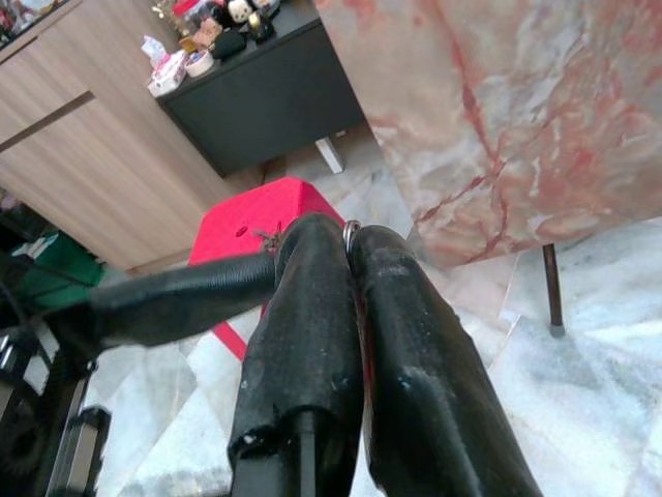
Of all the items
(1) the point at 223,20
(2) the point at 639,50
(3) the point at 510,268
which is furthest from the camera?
(1) the point at 223,20

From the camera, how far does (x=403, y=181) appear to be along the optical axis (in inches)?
26.01

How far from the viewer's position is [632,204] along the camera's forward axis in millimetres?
643

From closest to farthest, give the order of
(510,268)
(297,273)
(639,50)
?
1. (297,273)
2. (639,50)
3. (510,268)

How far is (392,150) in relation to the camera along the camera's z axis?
24.51 inches

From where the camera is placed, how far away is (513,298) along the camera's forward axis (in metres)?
0.948

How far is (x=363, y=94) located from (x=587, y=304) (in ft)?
2.144

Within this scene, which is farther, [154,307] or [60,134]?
[60,134]

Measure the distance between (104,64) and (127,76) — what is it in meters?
0.066

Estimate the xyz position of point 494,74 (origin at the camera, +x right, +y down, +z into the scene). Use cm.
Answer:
(20.8, -21.3, 53.0)

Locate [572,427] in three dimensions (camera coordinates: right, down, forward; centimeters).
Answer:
(43.0, 32.9, 74.0)

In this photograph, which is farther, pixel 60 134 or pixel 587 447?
pixel 60 134

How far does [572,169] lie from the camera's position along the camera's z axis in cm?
61.2

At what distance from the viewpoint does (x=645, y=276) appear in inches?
32.97

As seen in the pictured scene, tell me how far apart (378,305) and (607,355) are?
0.907m

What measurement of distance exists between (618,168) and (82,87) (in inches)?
48.80

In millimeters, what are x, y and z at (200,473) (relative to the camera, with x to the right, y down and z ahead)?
(-341, 604, 1088)

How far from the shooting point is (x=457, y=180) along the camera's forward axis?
648mm

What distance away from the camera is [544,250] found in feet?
2.491

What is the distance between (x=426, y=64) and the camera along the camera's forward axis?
0.532 meters

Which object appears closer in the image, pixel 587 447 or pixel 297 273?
pixel 297 273

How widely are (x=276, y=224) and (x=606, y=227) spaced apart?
552 mm

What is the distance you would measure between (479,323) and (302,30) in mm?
833
